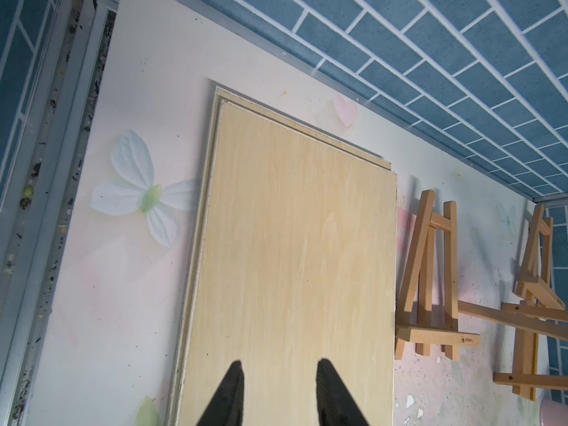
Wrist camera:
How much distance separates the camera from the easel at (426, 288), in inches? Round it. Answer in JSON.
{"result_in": 17}
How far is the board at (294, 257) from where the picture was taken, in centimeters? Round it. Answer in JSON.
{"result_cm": 31}
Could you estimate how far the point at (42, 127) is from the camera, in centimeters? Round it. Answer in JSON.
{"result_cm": 23}
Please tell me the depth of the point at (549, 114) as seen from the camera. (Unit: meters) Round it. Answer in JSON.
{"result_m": 0.44}
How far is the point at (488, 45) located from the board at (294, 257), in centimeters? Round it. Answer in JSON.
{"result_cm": 37}
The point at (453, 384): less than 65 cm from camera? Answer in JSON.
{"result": true}
